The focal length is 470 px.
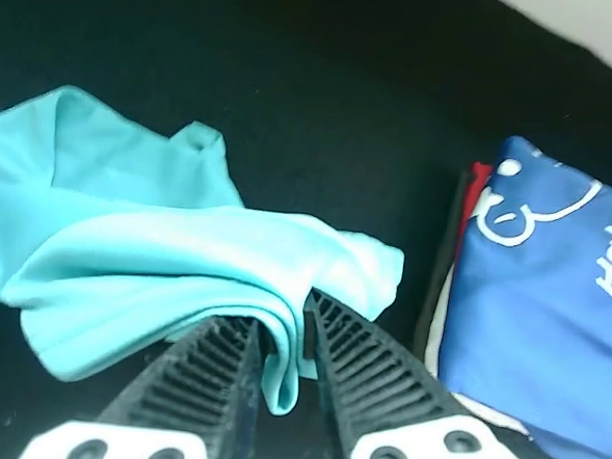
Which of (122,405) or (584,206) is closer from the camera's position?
(122,405)

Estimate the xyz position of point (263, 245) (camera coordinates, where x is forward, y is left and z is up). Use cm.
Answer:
(13.5, 1.2, -0.5)

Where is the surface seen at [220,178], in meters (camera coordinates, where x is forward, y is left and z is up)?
(0.293, 0.053, 0.032)

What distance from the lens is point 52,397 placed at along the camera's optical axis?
0.905ft

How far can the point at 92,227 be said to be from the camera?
0.417 feet

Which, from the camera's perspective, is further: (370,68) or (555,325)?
(370,68)

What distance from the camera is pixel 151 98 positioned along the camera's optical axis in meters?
0.306

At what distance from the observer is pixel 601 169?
35.4 cm

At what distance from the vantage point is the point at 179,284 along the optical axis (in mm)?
125

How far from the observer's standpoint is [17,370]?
0.275m

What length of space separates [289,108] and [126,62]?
4.30 inches

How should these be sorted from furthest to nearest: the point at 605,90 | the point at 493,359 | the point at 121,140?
1. the point at 605,90
2. the point at 121,140
3. the point at 493,359

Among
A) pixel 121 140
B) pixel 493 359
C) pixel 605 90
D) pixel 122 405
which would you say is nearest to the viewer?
pixel 122 405

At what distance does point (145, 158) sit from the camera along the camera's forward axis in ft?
0.945

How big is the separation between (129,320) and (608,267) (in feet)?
0.858

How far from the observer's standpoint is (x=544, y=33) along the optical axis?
0.362 m

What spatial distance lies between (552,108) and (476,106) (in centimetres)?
6.2

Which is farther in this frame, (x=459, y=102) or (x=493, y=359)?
(x=459, y=102)

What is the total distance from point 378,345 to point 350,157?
232 mm

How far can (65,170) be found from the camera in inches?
10.51

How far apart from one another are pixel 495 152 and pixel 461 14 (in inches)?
4.26

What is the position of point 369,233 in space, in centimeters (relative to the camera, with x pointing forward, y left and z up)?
(31.9, -4.3, -0.2)

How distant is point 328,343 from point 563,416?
0.200 m
